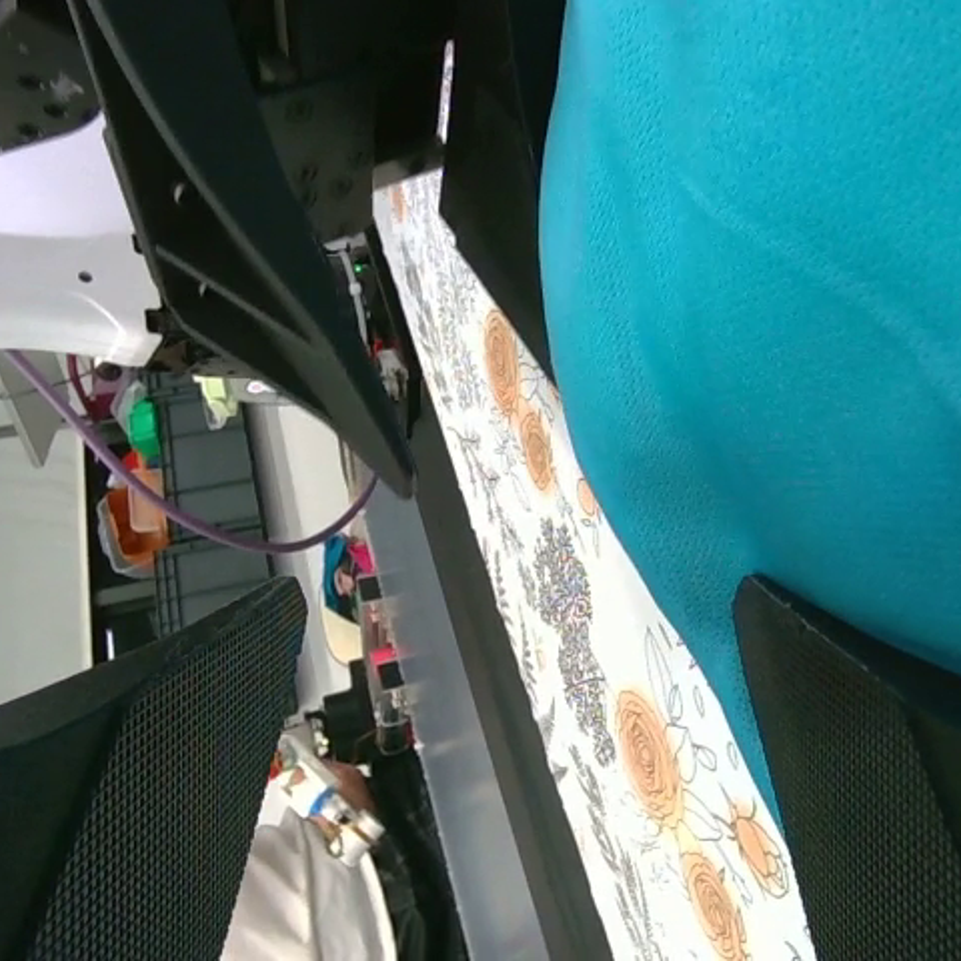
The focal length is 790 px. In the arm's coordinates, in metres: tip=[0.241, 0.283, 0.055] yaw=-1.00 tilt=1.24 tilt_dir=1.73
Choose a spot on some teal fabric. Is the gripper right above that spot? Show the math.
Teal fabric: at (853, 239)
Spot straight below the gripper: (664, 559)
Gap right in the picture ≈ 0.037 m
Gap up in the picture ≈ 0.069 m
Picture right, in the arm's axes = (cos(yaw), sin(yaw)) = (cos(-1.00), sin(-1.00)) = (0.540, -0.841)
Picture up, in the arm's axes = (-sin(yaw), cos(yaw)) = (0.841, 0.540)
Move = gap right × picture right + gap up × picture up = 0.037 × (0.540, -0.841) + 0.069 × (0.841, 0.540) = (0.078, 0.006) m
New position = tip + move = (0.241, 0.283) + (0.078, 0.006) = (0.319, 0.289) m
Distance to move = √(0.078² + 0.006²) = 0.078 m
Lined up (within 0.02 m)? 0.078 ≥ 0.02, so no
